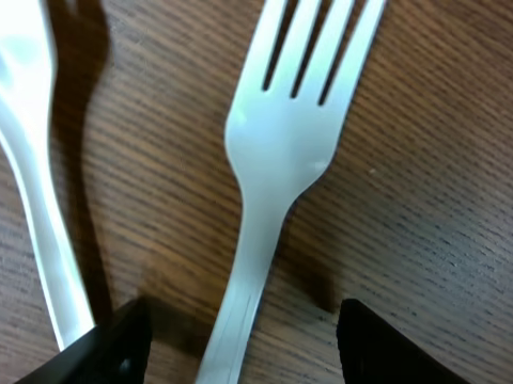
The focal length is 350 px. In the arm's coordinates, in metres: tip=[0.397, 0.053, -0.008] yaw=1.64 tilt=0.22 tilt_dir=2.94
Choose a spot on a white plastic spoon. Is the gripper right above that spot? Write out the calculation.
White plastic spoon: pixel (6, 140)
Going straight down, the gripper lands at: (243, 307)
Offset right in the image ≈ -0.055 m
Offset up in the image ≈ 0.048 m
Image right, in the arm's axes = (cos(yaw), sin(yaw)) = (cos(1.64), sin(1.64)) = (-0.069, 0.998)
Image up, in the arm's axes = (-sin(yaw), cos(yaw)) = (-0.998, -0.069)
Move = offset right · image right + offset up · image up = -0.055 · (-0.069, 0.998) + 0.048 · (-0.998, -0.069) = (-0.044, -0.058) m
Goal = tip + move = (0.397, 0.053) + (-0.044, -0.058) = (0.353, -0.005) m
Distance to move = √((-0.044)² + (-0.058)²) = 0.073 m
Lined up (within 0.02 m)? 0.073 ≥ 0.02, so no
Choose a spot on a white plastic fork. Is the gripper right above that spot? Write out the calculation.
White plastic fork: pixel (279, 140)
Going straight down, the gripper lands at: (243, 307)
Offset right in the image ≈ 0.009 m
Offset up in the image ≈ 0.047 m
Image right, in the arm's axes = (cos(yaw), sin(yaw)) = (cos(1.64), sin(1.64)) = (-0.069, 0.998)
Image up, in the arm's axes = (-sin(yaw), cos(yaw)) = (-0.998, -0.069)
Move = offset right · image right + offset up · image up = 0.009 · (-0.069, 0.998) + 0.047 · (-0.998, -0.069) = (-0.048, 0.006) m
Goal = tip + move = (0.397, 0.053) + (-0.048, 0.006) = (0.349, 0.059) m
Distance to move = √((-0.048)² + 0.006²) = 0.048 m
Lined up (within 0.02 m)? 0.048 ≥ 0.02, so no
